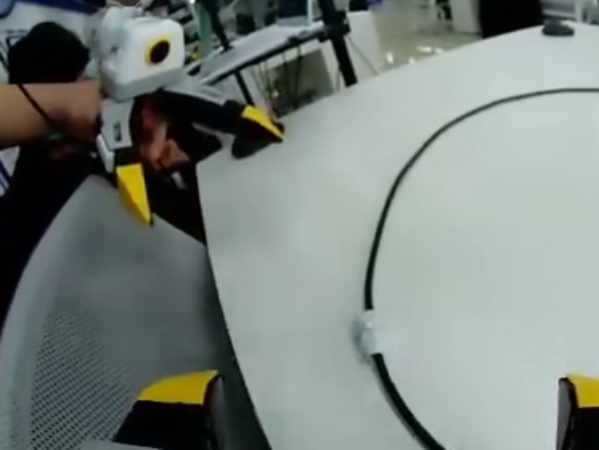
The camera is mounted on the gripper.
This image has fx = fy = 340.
Q1. Given the surface at x=281, y=391 and the surface at x=487, y=135, return the one closer to the camera.
A1. The surface at x=281, y=391

Q2. Distance, the surface at x=132, y=89 to the surface at x=275, y=407?
A2. Roughly 10.7 inches

Q3. closest to cam between the surface at x=132, y=89 and the surface at x=421, y=214?
A3. The surface at x=132, y=89

Q4. So how far away from us is the surface at x=275, y=407 in this picture?
A4. Roughly 8.5 inches

Q5. So how far away from us is the surface at x=456, y=259 in this picture?
A5. Roughly 9.8 inches

Q6. what depth is the surface at x=339, y=192 at
A6. Roughly 15.0 inches

